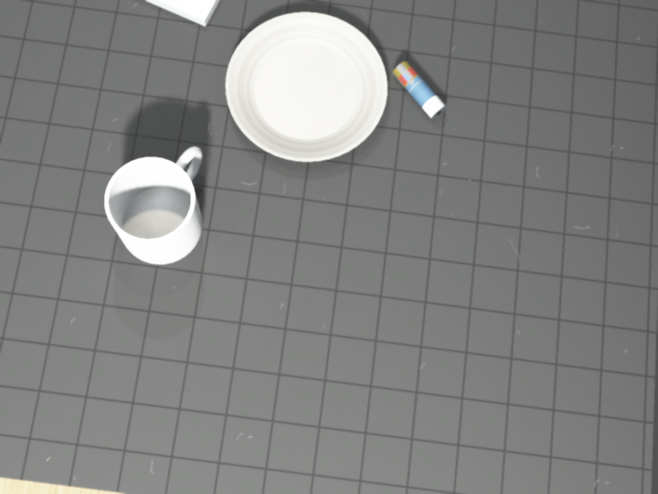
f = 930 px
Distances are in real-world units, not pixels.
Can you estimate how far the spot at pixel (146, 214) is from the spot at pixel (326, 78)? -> 10.1 inches.
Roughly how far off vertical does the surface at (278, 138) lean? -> 64 deg.
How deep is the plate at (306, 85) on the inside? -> 0.6 inches.
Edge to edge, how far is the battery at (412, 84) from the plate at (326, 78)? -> 0.5 inches.
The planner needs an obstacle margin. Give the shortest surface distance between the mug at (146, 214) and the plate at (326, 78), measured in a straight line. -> 2.3 inches.
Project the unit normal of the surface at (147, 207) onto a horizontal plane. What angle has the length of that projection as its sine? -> 0 deg.
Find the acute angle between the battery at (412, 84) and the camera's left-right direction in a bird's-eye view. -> 52 deg.
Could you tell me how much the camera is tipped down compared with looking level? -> 75 deg.
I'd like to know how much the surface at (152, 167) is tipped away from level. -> 90 deg.
